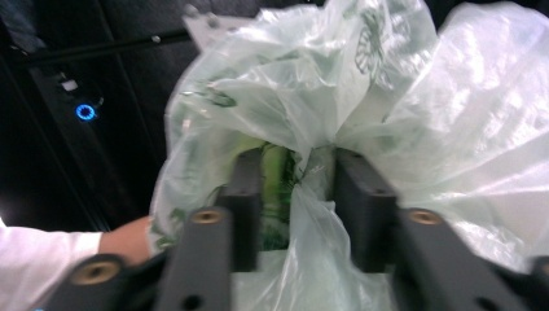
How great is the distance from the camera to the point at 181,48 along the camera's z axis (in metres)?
1.036

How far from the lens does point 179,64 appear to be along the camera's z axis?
106.7cm

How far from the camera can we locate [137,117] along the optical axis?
1.167 metres

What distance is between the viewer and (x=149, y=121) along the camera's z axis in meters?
1.177

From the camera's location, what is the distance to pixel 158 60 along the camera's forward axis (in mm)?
1059

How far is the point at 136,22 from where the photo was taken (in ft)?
3.301

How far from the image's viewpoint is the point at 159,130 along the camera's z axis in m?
1.198

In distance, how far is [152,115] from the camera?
1168 millimetres

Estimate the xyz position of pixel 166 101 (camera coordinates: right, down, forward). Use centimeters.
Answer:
(-43.6, -21.6, 113.8)

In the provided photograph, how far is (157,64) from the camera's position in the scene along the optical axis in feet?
3.499
